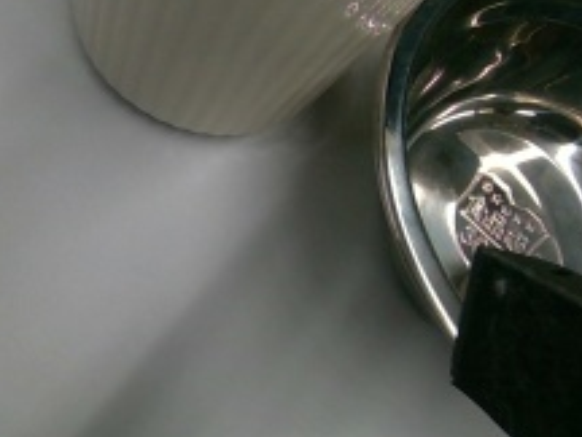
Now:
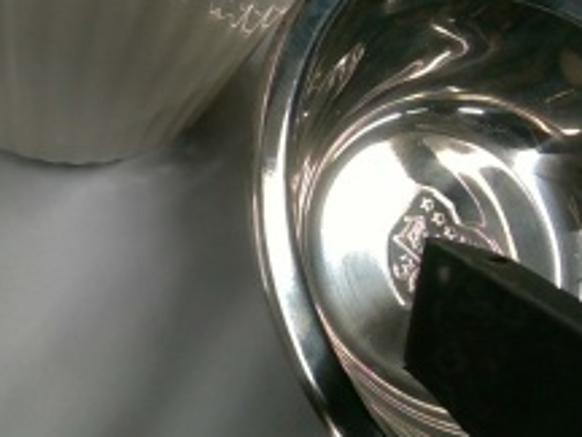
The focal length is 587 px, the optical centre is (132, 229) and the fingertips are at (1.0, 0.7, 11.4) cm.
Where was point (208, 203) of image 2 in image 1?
[316, 177]
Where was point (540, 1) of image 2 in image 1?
out of view
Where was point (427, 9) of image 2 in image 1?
[495, 27]
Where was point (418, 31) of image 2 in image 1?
[487, 45]
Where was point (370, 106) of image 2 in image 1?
[443, 105]
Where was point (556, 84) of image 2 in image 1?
out of view
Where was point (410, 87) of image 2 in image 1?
[475, 91]
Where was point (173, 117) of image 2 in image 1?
[298, 101]
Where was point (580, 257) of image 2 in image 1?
out of view
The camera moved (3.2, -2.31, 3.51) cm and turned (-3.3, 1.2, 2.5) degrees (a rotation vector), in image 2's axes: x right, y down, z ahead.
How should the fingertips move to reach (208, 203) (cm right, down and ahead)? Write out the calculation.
In image 1: (316, 177)
Lens distortion: small
Without the rotation = (316, 177) rotated by (3.3, -1.2, -2.5) degrees = (301, 135)
Shift in x = 301 − 208 = 93 px
Pixels from centre = 301 − 132 = 169 px
Depth = (focal length × move right − pixels from centre × move ahead) / shift = (587 × 3.2 − 169 × 3.51) / 93 = (1878.4 − 593.19) / 93 = 1285.21 / 93 = 13.8 cm
Right of the camera = (x − centre x) × depth / focal length = (208 − 132) × 13.8 / 587 = 1.8 cm
Down from the camera = (y − centre y) × depth / focal length = (203 − 229) × 13.8 / 587 = -0.6 cm
From the fingertips = (right, down, depth) − fingertips = (1.8, -0.6, 13.8) − (1.0, 0.7, 11.4) = (0.8, -1.3, 2.4) cm
Is that point where the fingertips would close? no
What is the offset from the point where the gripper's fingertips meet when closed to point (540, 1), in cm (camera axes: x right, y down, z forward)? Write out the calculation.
In image 1: out of view, so can't triangulate
Depth by eye ≈ 12.9 cm
Right of the camera ≈ 9.1 cm
Down from the camera ≈ -5.1 cm
From the fingertips = (right, down, depth) − fingertips = (9.1, -5.1, 12.9) − (1.0, 0.7, 11.4) = (8.1, -5.8, 1.5) cm
Is that point where the fingertips would close? no
